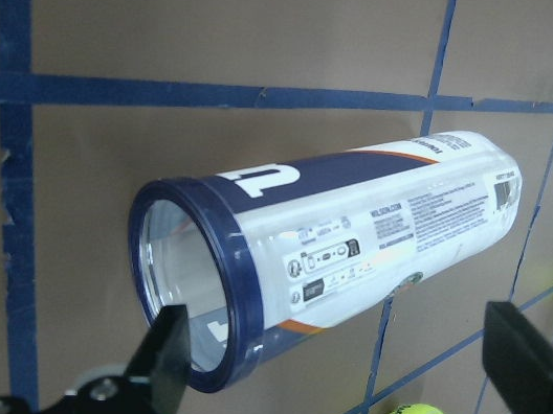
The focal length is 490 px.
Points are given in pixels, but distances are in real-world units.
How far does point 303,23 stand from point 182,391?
0.545 ft

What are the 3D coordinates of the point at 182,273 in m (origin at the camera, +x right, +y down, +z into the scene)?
(-0.039, 0.027, 0.205)

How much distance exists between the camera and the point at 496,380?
0.13 metres

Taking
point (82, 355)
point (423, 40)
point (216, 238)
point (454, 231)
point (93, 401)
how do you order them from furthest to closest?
1. point (423, 40)
2. point (454, 231)
3. point (82, 355)
4. point (216, 238)
5. point (93, 401)

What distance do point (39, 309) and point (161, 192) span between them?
0.222ft

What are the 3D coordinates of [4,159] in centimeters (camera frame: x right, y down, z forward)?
(-8.9, -1.6, 16.5)

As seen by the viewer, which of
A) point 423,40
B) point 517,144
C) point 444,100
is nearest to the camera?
point 423,40

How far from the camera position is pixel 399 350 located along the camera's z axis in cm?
39.7

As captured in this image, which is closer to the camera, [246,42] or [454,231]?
[246,42]

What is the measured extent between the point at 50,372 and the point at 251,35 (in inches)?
6.37

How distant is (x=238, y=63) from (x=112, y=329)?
126mm

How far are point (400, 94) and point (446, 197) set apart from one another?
0.09 meters

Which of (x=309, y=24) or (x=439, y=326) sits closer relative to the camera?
(x=309, y=24)

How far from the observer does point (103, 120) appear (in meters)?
0.18

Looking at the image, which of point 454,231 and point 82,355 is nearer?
point 82,355

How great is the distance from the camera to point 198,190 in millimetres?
166

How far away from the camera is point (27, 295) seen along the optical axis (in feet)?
0.61

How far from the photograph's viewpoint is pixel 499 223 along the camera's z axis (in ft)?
0.85

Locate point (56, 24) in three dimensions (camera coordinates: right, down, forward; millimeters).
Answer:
(-72, -60, 161)

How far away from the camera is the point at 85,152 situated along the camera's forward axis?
181 millimetres

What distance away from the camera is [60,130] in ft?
0.57

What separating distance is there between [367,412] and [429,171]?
24.5cm

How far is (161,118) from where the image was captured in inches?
7.71
